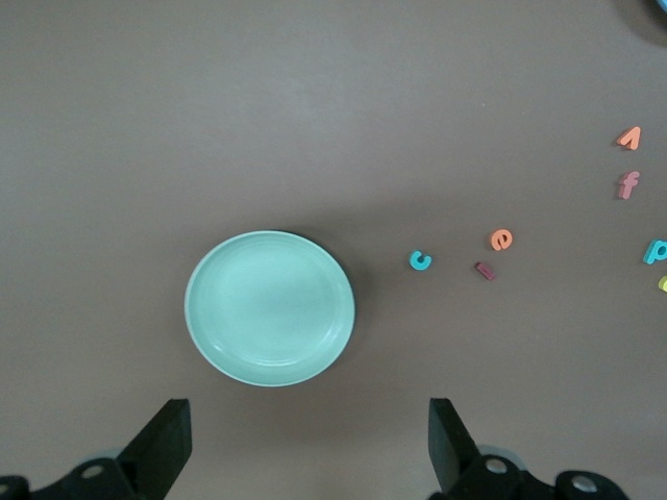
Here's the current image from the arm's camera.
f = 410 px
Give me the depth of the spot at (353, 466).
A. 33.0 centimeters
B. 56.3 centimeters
B
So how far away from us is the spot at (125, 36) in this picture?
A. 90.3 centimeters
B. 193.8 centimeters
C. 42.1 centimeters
C
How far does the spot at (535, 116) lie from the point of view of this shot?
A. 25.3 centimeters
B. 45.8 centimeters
B
